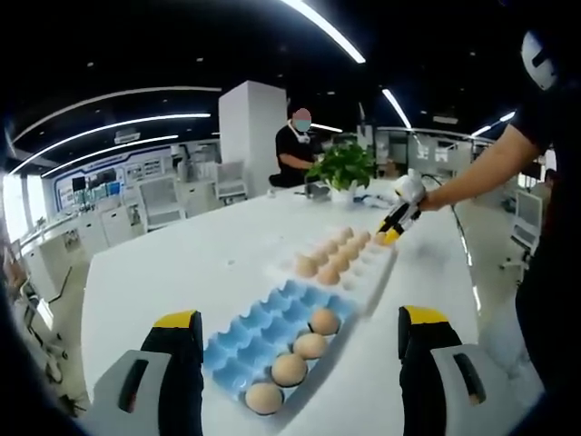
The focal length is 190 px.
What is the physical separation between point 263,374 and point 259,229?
0.570 meters

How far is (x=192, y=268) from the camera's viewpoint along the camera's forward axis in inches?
18.01

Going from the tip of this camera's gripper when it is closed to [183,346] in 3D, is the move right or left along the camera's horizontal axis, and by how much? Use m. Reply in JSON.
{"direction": "left", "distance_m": 0.050}

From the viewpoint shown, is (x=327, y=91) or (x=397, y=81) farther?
(x=327, y=91)

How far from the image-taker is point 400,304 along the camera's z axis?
30.5 centimetres

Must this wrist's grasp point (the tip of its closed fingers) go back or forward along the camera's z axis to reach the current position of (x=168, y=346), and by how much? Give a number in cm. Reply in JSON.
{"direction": "back", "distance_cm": 6.6}

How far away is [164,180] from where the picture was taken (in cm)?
147.9

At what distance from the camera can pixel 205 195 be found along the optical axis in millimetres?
2483

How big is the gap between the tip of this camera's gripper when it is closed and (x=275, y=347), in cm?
15.6

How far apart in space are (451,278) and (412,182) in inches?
10.13

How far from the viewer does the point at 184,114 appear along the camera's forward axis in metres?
4.033

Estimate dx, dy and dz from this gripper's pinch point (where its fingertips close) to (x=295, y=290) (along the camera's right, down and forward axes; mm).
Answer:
(-2, 76, 217)

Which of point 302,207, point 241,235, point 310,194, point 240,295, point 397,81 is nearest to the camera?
point 240,295

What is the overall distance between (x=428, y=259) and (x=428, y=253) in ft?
0.107

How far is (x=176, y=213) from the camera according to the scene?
1676 millimetres

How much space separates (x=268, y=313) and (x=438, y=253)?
1.606ft

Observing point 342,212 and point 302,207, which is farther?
point 302,207

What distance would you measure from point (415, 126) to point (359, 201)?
6.016 meters

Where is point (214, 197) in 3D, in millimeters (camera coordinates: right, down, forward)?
(-1222, -351, 2636)

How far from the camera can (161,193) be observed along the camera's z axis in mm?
1517

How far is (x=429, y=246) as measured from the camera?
1.634 feet

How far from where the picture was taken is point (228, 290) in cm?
38.1

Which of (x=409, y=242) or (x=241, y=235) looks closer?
(x=409, y=242)

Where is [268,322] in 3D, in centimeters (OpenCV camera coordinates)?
(-4.5, 15.2, 26.0)

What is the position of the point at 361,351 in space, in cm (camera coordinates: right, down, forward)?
(9.4, 19.2, 22.6)

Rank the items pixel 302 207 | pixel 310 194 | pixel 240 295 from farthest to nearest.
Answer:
pixel 310 194 > pixel 302 207 > pixel 240 295

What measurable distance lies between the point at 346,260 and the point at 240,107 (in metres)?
3.728
